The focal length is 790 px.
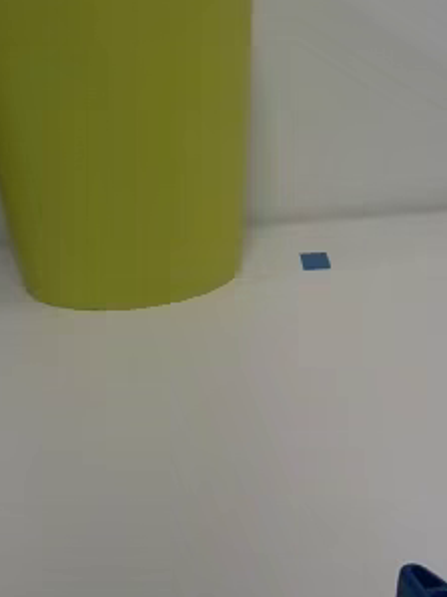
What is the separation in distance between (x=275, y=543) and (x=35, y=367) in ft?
0.659

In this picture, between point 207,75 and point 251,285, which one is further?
point 251,285

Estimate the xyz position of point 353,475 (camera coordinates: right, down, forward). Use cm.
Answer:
(5.1, 7.0, 31.3)

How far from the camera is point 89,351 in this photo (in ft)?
1.455

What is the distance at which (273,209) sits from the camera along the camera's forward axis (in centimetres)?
66.6

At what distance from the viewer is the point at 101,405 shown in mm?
378

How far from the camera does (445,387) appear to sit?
0.380m

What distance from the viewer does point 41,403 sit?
38.4cm

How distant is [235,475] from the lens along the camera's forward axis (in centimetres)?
31.6

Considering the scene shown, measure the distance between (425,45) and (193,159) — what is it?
0.243m

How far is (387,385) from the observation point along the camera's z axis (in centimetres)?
38.5

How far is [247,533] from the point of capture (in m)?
0.280

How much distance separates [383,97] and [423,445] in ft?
1.226

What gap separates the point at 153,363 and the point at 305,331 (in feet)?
0.293

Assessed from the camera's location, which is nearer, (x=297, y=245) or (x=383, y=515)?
(x=383, y=515)

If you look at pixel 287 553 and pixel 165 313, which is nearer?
pixel 287 553

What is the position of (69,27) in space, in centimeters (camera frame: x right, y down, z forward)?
(-8.4, -14.6, 43.1)
